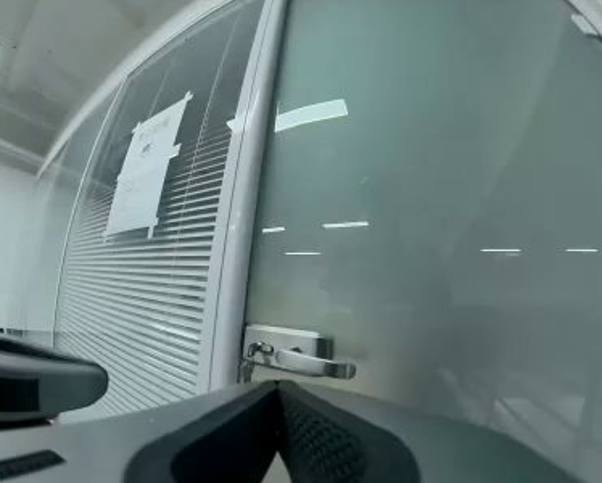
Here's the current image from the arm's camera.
Which is nearer to the camera, would you say: the spot at (325, 314) or the handle near (300, 359)? -> The handle near (300, 359)
Which is nearer to the camera, would you say: the spot at (243, 100) or the spot at (408, 277)? -> The spot at (408, 277)
Which is nearer to the camera, would you say: the spot at (420, 367) or the spot at (470, 156)? -> The spot at (420, 367)
What distance is there between the handle near (300, 359) and the spot at (243, 100)? [centimetres] -> Approx. 55.7 centimetres
Compute the depth of the spot at (451, 218) in camera coordinates. [centimetres] -> Approx. 34.6 centimetres
Find the depth of the spot at (459, 176). [centimetres] -> Approx. 35.6 centimetres
What's the spatial distance between the spot at (451, 218) and the spot at (325, 314)? [centimetres] -> Approx. 24.6 centimetres
